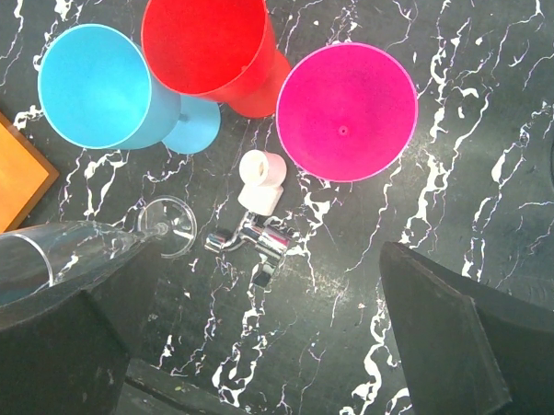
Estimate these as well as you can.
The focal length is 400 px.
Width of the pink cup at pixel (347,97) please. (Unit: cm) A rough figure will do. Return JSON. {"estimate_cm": 8}
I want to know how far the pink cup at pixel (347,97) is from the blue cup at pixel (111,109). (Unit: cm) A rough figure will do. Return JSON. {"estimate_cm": 19}
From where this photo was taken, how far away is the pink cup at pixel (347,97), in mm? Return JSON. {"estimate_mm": 304}
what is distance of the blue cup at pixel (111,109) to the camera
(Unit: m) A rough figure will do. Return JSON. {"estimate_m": 0.33}
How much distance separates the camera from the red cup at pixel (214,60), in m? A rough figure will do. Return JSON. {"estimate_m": 0.32}
